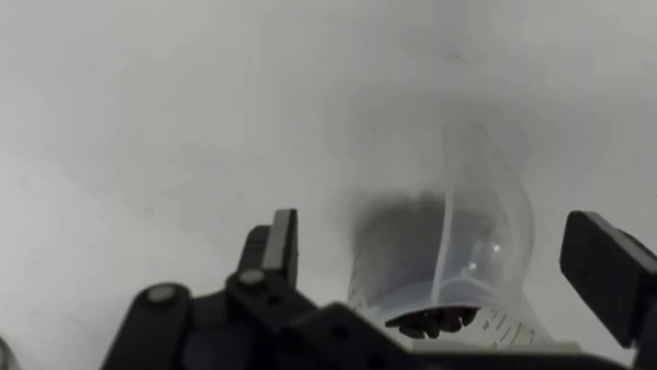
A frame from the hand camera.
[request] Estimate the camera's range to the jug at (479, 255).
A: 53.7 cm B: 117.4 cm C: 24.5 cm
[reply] C
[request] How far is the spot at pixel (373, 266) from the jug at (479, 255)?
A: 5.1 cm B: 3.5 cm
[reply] A
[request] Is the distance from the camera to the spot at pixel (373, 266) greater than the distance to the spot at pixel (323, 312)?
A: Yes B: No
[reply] A
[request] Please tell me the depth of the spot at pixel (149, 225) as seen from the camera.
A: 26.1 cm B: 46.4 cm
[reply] A
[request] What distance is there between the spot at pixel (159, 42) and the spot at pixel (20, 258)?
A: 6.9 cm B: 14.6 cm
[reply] B
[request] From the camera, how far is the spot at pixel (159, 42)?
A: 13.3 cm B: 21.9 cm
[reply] B
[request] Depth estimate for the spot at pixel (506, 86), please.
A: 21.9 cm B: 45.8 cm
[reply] A
